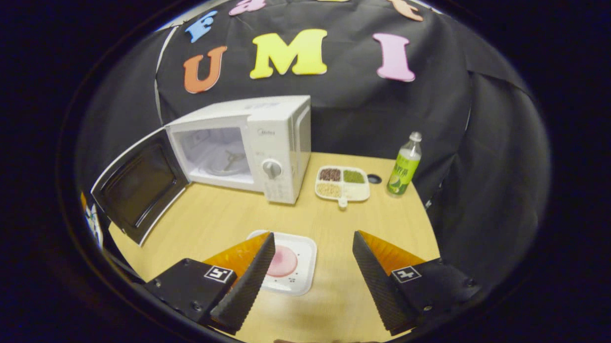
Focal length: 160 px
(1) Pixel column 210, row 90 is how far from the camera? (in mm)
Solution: 597 mm
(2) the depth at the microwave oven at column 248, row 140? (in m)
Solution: 0.325 m
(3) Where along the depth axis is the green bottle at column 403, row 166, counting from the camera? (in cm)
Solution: 35.9 cm
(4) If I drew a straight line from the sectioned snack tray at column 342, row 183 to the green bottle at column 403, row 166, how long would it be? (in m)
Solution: 0.195 m
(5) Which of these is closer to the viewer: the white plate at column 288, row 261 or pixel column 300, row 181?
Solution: the white plate at column 288, row 261
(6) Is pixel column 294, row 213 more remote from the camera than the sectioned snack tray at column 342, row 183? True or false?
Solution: false
